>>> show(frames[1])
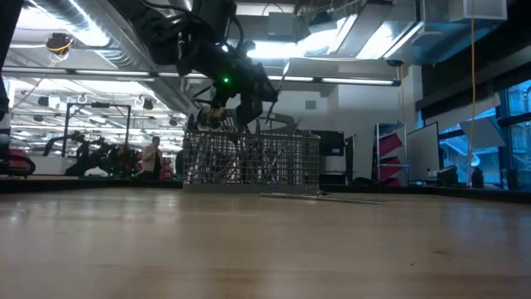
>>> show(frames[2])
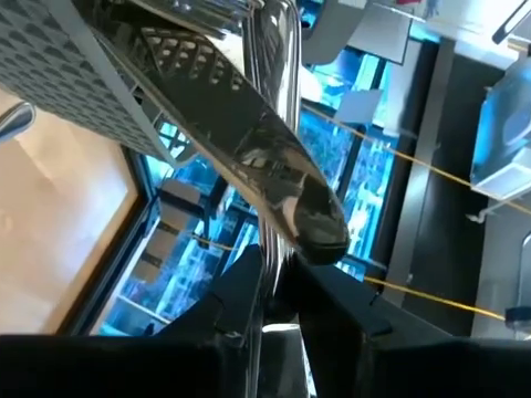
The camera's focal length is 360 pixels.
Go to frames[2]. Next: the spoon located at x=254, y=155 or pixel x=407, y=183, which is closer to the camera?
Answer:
the spoon located at x=254, y=155
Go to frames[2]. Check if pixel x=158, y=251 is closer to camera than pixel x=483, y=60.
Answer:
yes
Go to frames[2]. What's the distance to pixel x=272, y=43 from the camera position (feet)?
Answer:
about 0.3 feet
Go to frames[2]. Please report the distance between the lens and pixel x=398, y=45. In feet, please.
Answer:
about 12.0 feet
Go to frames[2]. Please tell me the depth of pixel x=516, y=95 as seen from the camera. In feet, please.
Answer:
about 11.9 feet
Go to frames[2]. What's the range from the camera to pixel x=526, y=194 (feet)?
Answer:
about 11.4 feet
